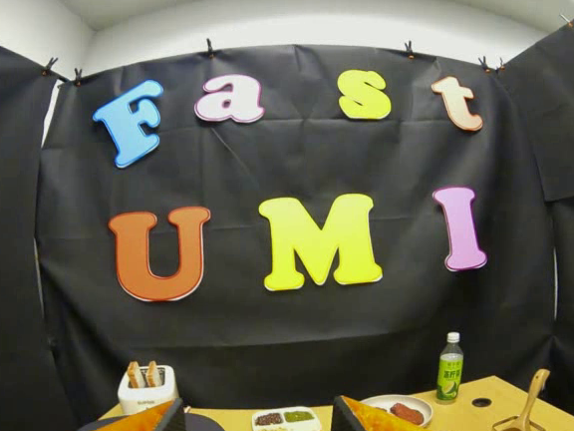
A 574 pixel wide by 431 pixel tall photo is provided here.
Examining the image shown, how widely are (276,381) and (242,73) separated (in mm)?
1165

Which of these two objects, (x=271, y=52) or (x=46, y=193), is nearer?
(x=46, y=193)

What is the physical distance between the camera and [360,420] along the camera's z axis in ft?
0.343

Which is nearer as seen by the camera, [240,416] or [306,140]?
[240,416]

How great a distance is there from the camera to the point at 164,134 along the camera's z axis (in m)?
0.970

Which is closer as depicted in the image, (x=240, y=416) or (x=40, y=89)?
(x=240, y=416)

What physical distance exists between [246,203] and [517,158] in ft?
3.237

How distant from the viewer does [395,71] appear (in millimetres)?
1060

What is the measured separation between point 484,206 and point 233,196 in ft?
2.619

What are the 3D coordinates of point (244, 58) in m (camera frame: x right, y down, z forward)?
(-0.149, -0.698, 1.082)

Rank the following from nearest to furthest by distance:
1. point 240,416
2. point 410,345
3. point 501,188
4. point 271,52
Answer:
point 240,416 < point 410,345 < point 501,188 < point 271,52

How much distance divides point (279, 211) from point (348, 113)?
0.449m

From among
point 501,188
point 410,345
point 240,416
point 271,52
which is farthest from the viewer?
point 271,52

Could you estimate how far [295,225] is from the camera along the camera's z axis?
89.3cm

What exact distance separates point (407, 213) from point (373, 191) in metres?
0.125

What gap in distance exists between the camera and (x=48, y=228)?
805 millimetres

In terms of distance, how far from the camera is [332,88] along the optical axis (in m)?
1.033

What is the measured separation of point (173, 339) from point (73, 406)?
18.97 inches

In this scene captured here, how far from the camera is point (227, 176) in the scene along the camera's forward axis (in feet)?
3.085

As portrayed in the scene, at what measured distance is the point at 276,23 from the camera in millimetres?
1181

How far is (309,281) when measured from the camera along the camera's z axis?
33.41 inches

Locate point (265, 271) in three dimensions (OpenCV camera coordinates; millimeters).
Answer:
(-58, 175, 854)

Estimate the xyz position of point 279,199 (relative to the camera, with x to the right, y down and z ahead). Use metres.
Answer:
(-0.021, -0.055, 0.918)
